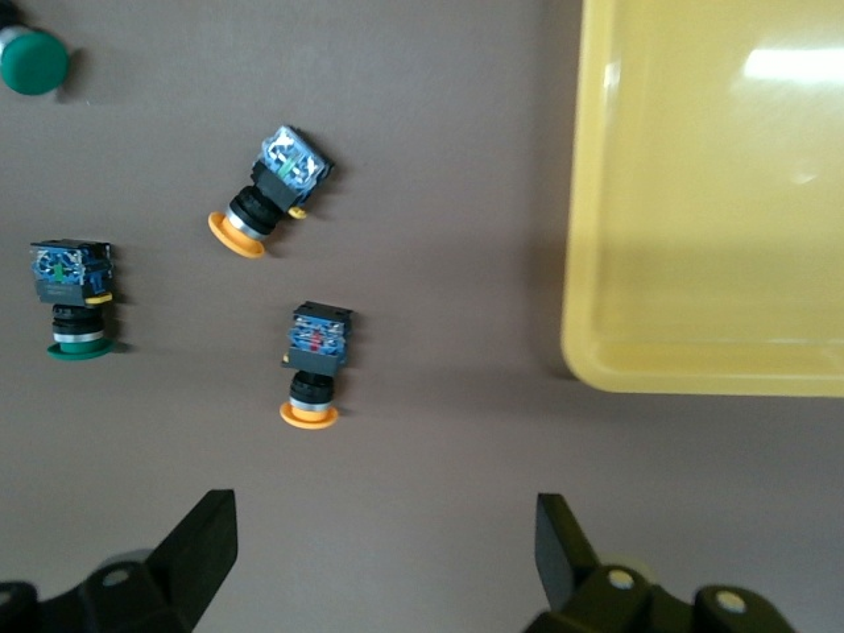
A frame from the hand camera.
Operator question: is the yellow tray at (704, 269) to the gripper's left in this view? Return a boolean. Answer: False
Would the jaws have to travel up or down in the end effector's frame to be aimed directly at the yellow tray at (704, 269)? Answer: Up
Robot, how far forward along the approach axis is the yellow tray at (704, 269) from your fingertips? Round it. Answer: 16 cm
